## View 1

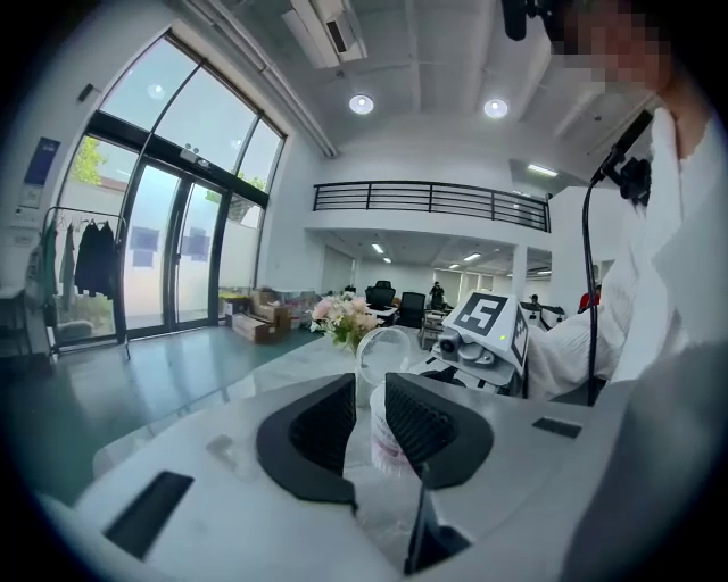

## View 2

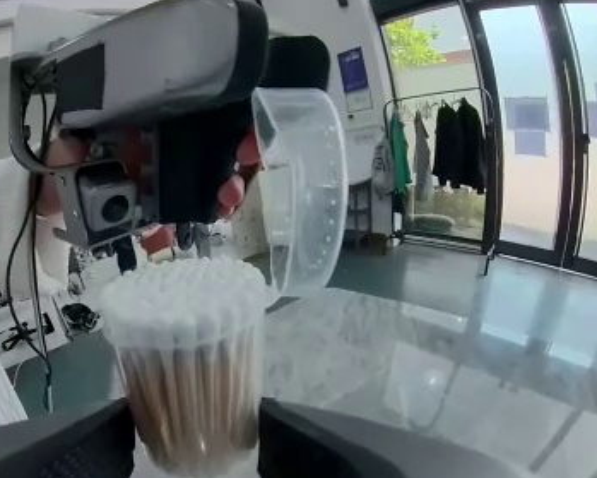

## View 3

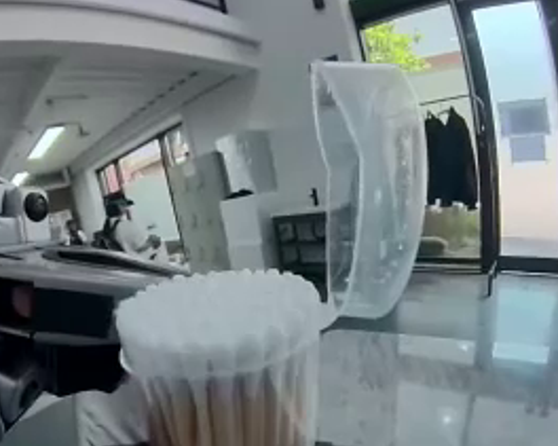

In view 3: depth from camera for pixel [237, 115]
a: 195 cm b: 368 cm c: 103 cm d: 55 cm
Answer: b
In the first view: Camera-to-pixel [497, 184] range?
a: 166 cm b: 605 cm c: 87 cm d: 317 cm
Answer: d
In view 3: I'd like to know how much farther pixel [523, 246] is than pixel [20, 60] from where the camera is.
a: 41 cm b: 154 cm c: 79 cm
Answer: a
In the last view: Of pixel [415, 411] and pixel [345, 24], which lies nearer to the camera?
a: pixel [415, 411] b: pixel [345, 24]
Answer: a
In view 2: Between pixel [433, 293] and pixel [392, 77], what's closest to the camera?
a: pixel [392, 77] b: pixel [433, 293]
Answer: b
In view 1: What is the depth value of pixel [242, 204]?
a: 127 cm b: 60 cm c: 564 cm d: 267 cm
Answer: d
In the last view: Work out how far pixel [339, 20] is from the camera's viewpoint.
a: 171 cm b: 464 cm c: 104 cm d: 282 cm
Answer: d
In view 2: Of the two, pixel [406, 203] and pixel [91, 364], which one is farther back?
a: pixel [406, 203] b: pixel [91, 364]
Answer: a
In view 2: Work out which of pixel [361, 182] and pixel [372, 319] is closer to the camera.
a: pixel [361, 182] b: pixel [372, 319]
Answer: b
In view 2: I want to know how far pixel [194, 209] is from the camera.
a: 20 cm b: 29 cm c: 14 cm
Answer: c
